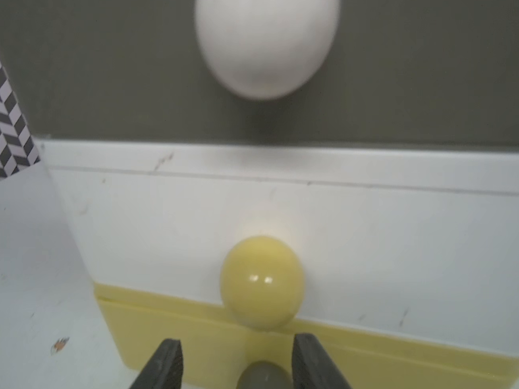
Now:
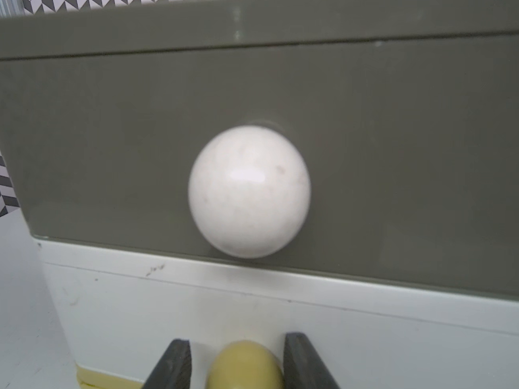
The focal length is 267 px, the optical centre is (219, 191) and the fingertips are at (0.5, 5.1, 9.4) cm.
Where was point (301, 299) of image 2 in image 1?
[322, 179]
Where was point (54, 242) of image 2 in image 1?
[58, 141]
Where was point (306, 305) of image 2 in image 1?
[328, 186]
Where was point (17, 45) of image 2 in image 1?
out of view
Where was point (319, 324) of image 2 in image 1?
[340, 207]
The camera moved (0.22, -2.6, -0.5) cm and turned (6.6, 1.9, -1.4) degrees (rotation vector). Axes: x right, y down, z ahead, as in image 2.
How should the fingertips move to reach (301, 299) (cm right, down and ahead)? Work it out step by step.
Match in image 1: (322, 179)
Lens distortion: small, but non-square pixels can throw off triangulation
Estimated depth ≈ 8.4 cm
Right of the camera ≈ 2.6 cm
Down from the camera ≈ 3.2 cm
Offset = (right, down, depth) − fingertips = (2.6, 3.2, 8.4) − (0.5, 5.1, 9.4) = (2.1, -1.9, -1.0) cm
If I closed now, would that point be between the fingertips? no
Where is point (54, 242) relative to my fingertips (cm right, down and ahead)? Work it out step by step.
Match in image 1: (58, 141)
Lens distortion: small
With the camera's turn undone = (58, 141) rotated by (-6.6, -1.9, 1.4) degrees = (49, 168)
Parallax in y = 168 − 242 = -74 px
Pixels from centre = 168 − 191 = -23 px
Depth = (focal length × move down − pixels from centre × move ahead) / parallax = (267 × (-2.6) − (-23) × (-0.5)) / (-74) = (-694.2 − 11.5) / (-74) = -705.7 / (-74) = 9.5 cm
Right of the camera = (x − centre x) × depth / focal length = (54 − 219) × 9.5 / 267 = -5.9 cm
Down from the camera = (y − centre y) × depth / focal length = (242 − 191) × 9.5 / 267 = 1.8 cm
Offset = (right, down, depth) − fingertips = (-5.9, 1.8, 9.5) − (0.5, 5.1, 9.4) = (-6.4, -3.3, 0.1) cm
If I closed now, would that point be between the fingertips? no
